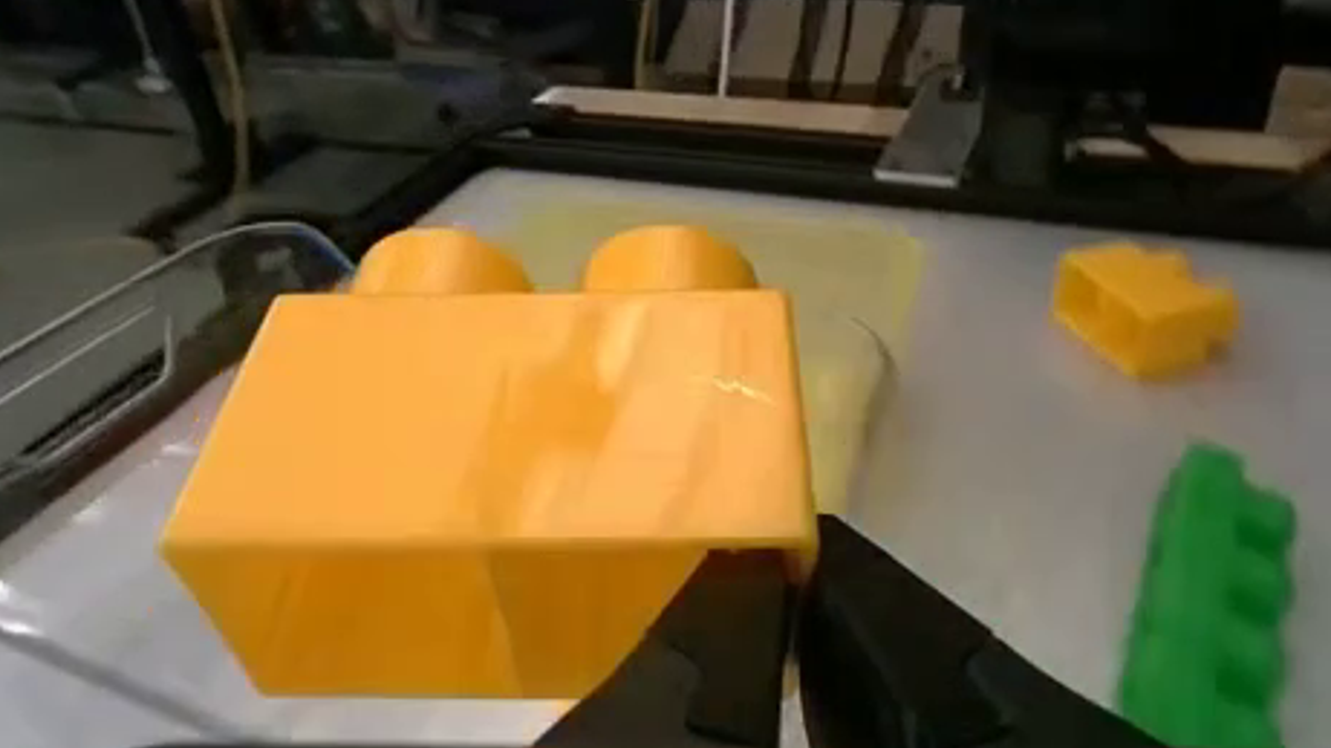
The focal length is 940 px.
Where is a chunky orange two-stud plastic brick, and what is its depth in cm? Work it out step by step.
Pixel: (498, 446)
Edge pixels: (193, 467), (805, 459)
Span in pixels = √((805 - 193)² + (467 - 459)²) = 612 px
True span ≈ 6.5 cm
Distance = focal length · true span / span in pixels = 940 · 6.5 / 612 = 10.0 cm
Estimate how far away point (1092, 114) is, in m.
0.552
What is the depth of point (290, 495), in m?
0.096
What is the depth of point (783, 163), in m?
0.610
